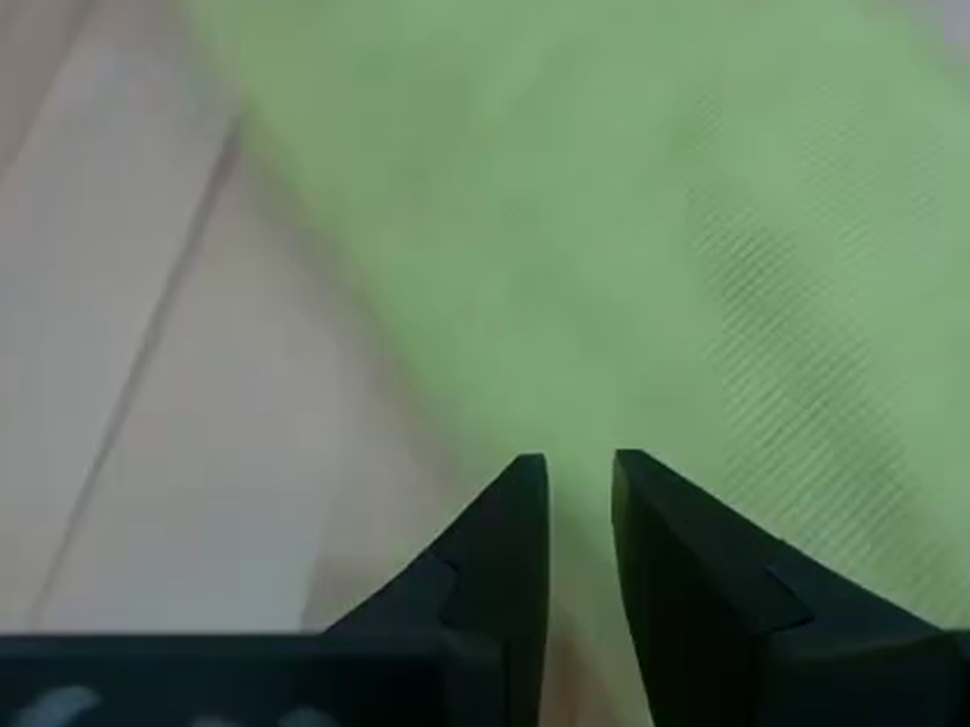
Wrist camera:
Left of the end effector or right of it, where's the lime green towel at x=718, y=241? Answer: Right
Estimate depth: the lime green towel. [metres] Answer: 0.147m
For the hand to aim right at the lime green towel, up or down according to its camera? Answer: Up
